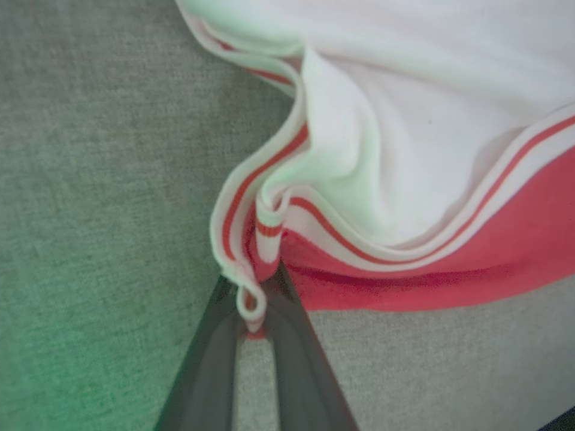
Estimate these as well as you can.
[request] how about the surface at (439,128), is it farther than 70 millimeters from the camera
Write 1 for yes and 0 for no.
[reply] 1
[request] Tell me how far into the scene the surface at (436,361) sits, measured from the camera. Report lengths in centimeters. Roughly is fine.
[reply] 14
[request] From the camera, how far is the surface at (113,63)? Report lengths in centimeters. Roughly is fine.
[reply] 7
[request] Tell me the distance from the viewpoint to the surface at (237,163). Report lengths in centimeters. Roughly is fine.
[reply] 9
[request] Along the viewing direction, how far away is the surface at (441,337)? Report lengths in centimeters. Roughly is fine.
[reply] 14
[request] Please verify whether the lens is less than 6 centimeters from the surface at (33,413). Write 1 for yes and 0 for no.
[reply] 0
